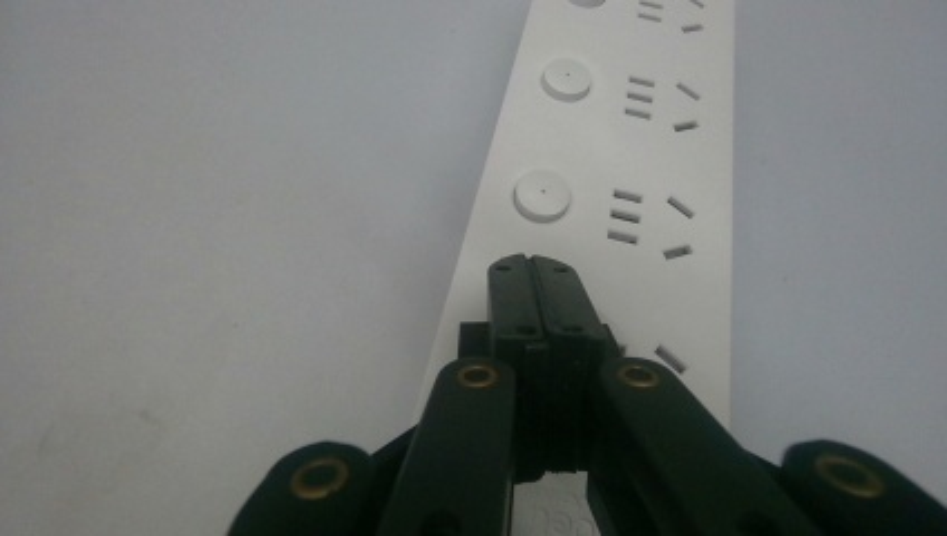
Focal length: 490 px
3D distance between the power strip at 606,190 and the round button at 541,195 (centimetres) ... 2
